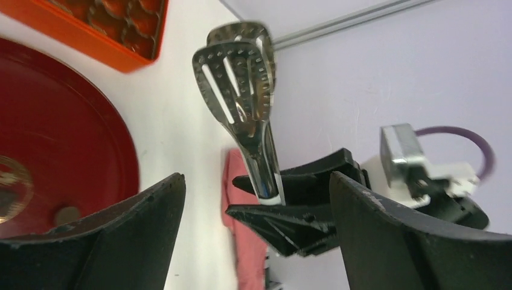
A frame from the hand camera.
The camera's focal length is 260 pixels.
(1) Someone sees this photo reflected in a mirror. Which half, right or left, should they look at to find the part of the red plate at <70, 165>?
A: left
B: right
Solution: B: right
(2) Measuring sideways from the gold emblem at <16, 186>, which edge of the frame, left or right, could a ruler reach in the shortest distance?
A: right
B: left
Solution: B: left
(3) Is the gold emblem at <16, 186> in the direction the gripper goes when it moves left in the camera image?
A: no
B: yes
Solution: B: yes
